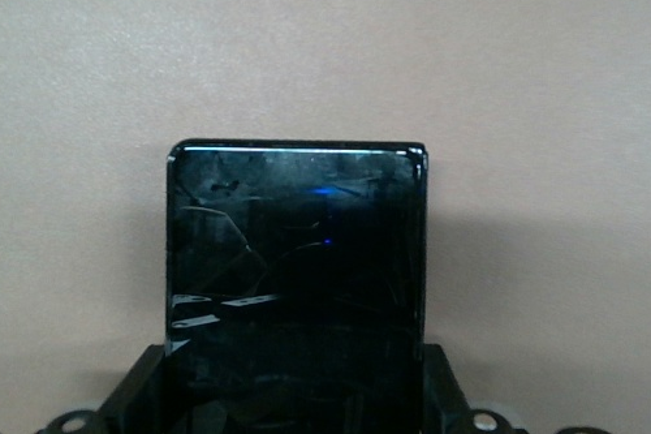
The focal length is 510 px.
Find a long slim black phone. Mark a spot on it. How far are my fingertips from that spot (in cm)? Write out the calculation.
Where the fingertips would meet: at (294, 364), depth ≈ 16.4 cm
Long slim black phone: at (297, 269), depth ≈ 12.8 cm
Forward = object depth - fingertip depth = 12.8 - 16.4 = -3.6 cm
Right of the fingertips ≈ 0.3 cm
Down from the fingertips ≈ -3.8 cm
Straight-line distance = √(forward² + right² + down²) = √((-3.6)² + 0.3² + (-3.8)²) = 5.2 cm
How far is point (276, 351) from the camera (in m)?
0.128
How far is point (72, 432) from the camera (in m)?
0.106
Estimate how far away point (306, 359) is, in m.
0.128
